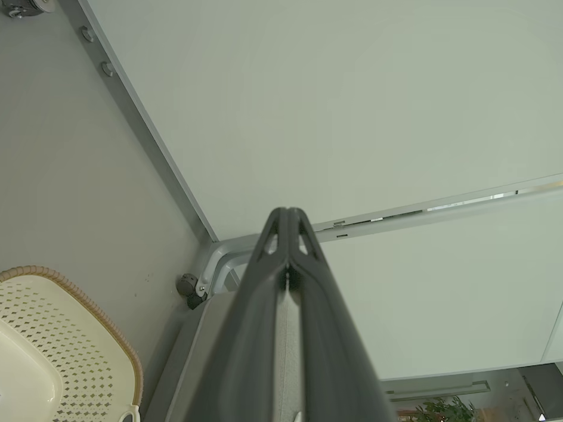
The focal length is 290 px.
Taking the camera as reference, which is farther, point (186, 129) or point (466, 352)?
point (466, 352)

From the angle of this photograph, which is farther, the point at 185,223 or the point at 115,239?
the point at 185,223

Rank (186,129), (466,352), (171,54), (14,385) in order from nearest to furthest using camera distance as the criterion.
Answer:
(14,385) → (171,54) → (186,129) → (466,352)

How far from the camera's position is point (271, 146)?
30.35 inches

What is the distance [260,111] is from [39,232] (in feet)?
1.71

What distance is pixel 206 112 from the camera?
0.73 meters

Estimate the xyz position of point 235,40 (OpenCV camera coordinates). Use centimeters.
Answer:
(-10.1, -37.9, 63.0)

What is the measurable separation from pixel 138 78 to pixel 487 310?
1.37 meters

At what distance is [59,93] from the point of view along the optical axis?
1.908ft

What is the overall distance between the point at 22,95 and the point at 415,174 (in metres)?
0.90

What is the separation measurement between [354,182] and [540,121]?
46.4cm

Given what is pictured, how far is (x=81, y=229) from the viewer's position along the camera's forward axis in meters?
0.58

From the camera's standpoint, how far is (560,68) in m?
0.61

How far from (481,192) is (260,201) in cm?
62.3

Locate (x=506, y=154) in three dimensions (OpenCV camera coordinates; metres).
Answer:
(0.580, -0.146, 0.740)

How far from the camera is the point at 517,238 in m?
0.89

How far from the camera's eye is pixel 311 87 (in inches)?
26.73

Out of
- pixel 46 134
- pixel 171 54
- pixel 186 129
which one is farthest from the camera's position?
pixel 186 129

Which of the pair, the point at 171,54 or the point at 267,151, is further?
the point at 267,151

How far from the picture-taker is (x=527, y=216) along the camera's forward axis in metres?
0.84

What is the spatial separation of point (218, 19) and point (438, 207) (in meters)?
0.76

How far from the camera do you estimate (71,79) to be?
615 millimetres

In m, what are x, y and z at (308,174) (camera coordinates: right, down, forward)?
(0.075, -0.102, 0.813)
